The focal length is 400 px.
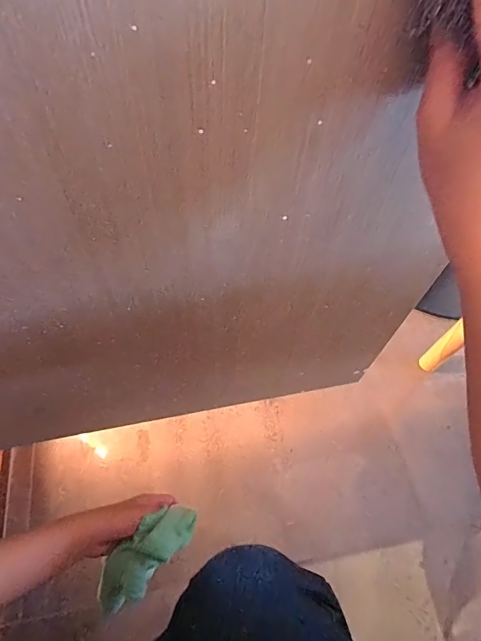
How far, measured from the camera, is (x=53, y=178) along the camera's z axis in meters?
0.243

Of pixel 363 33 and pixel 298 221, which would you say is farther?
pixel 298 221

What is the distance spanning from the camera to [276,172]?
10.85 inches

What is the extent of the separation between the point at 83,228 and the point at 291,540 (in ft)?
2.213

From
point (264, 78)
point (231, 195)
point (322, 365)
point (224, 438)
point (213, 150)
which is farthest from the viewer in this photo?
point (224, 438)

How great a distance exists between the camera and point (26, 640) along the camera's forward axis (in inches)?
24.44

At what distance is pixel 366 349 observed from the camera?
1.927 feet

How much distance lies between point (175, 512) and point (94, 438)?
333 millimetres

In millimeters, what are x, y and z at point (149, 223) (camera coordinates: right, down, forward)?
(-66, -71, 289)

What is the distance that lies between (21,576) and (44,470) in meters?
0.366

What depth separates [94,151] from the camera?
0.233m

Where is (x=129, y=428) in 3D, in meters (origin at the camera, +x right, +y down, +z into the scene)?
(-0.219, 0.214, 0.788)

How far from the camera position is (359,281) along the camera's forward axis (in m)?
0.416

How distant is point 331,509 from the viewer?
74.1 centimetres

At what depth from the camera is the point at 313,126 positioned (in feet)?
0.821

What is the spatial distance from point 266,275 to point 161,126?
0.179 metres

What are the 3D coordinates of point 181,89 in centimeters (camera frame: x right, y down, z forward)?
(-3.1, -12.3, 21.3)

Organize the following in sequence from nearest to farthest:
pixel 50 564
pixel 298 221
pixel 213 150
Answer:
pixel 213 150 < pixel 298 221 < pixel 50 564

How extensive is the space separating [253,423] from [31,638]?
1.621 ft

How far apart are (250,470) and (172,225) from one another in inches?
23.70

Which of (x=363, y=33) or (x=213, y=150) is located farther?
(x=213, y=150)

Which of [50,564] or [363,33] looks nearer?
[363,33]

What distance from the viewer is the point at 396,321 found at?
0.526m
